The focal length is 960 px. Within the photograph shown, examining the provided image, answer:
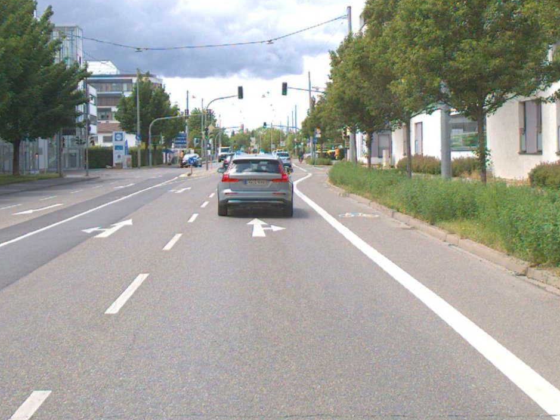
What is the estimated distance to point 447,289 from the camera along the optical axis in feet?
35.0

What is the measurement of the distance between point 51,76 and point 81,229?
148 feet

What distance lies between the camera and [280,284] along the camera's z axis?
36.1 feet

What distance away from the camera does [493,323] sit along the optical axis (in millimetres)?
8649

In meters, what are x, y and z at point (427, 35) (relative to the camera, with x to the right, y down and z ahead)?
(3.39, -3.82, 21.96)

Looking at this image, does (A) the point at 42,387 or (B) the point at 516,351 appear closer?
(A) the point at 42,387

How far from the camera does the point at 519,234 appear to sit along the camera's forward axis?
1231 cm

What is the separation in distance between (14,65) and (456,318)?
45.9 m

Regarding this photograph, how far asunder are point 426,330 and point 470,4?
49.4 feet

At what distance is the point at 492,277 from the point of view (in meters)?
11.7

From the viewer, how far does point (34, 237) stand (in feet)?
57.9

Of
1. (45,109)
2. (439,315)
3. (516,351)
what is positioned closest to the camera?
(516,351)

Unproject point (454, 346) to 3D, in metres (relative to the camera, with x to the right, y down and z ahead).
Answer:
(1.39, 1.03, 7.74)

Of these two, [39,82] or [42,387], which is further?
[39,82]

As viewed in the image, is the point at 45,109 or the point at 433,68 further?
the point at 45,109

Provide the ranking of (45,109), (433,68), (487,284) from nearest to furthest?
(487,284) → (433,68) → (45,109)

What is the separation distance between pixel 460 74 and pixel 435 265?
31.7 feet

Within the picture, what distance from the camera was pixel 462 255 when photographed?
46.1 feet

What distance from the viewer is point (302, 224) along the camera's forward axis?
19.6m

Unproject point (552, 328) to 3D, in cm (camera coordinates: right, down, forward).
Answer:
(236, 98, 845)

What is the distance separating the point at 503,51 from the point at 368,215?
506 centimetres

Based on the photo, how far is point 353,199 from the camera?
28910 millimetres

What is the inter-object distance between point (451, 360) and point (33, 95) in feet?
177
